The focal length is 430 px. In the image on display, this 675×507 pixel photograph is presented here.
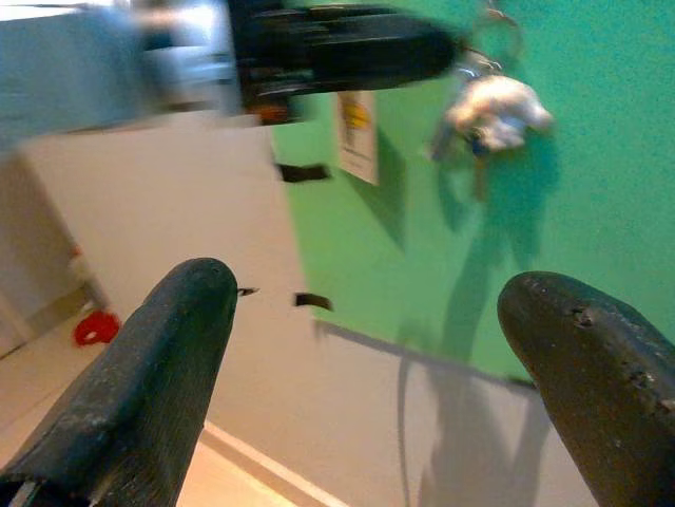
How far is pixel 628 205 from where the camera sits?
0.768 ft

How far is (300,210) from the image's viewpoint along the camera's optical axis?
39.3cm

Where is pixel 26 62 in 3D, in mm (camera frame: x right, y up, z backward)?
(-105, 63, -144)

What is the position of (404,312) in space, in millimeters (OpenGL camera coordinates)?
(59, -56, -378)

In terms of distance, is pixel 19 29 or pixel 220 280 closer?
pixel 220 280

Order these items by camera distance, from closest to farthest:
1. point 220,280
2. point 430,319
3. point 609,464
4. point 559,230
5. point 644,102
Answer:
1. point 609,464
2. point 220,280
3. point 644,102
4. point 559,230
5. point 430,319

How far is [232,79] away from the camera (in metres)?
0.169

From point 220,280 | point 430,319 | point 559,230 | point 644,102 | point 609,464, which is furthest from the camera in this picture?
point 430,319

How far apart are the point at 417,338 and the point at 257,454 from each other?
595mm

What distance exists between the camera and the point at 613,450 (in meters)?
0.067

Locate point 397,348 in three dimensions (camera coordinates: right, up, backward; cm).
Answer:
(5.7, -9.6, -41.1)

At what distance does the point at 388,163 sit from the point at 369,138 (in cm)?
2.2

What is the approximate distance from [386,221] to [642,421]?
27.9 centimetres

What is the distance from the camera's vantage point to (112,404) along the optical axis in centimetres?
5.7

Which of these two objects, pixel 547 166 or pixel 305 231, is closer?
pixel 547 166

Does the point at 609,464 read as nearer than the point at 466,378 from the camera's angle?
Yes

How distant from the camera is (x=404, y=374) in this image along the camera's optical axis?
0.425 meters

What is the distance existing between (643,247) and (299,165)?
0.253 meters

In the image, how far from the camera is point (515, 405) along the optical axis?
35.6cm

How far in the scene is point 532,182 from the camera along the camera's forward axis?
0.255 meters

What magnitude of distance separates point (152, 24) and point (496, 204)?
0.700 ft

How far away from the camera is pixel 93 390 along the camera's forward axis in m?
0.059
